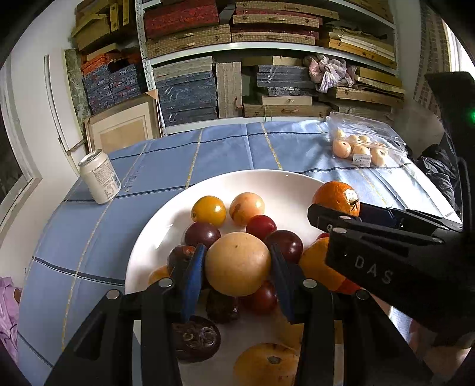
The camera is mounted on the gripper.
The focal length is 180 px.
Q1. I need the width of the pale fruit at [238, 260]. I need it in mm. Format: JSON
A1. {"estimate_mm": 39}

